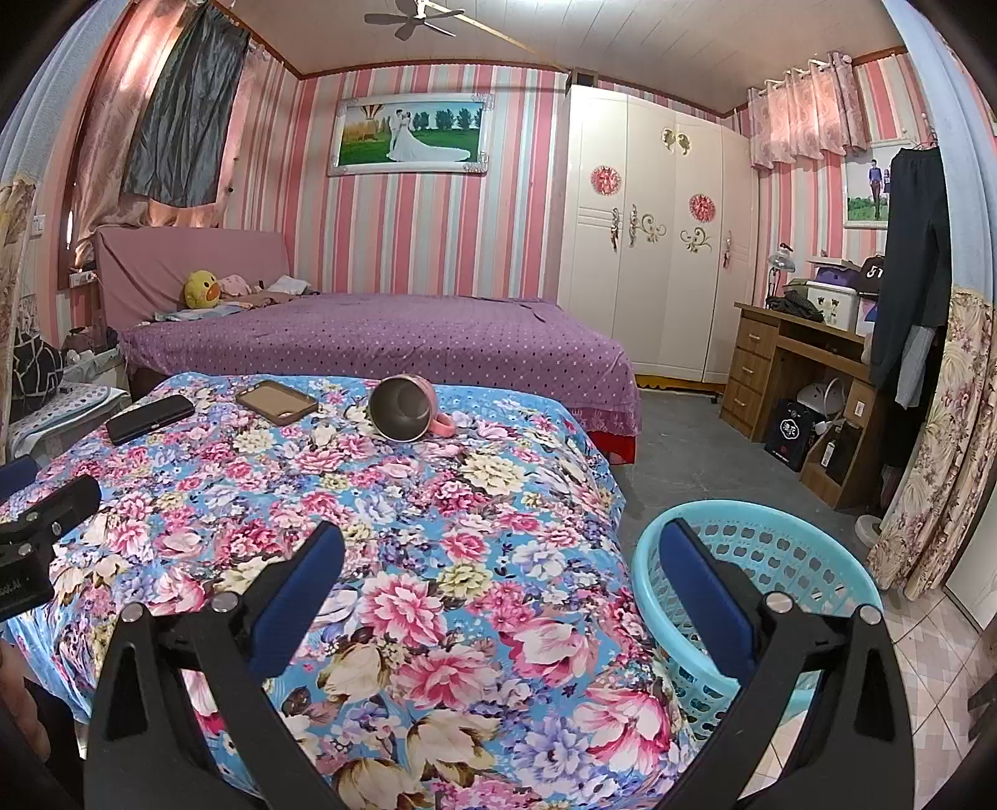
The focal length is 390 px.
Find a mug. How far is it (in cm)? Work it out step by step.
Pixel: (402, 409)
Edges: (406, 374), (413, 440)
Size in the image = sqrt((413 - 406)^2 + (440 - 374)^2) = 66 px
Physical size: about 7.7 cm
Depth = focal length * physical size / size in the image = 390 * 7.7 / 66 = 45.5 cm
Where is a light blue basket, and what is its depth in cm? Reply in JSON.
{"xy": [798, 561], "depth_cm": 28.8}
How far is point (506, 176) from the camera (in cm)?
263.3
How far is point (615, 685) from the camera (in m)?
0.167
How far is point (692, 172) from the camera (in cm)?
210.4
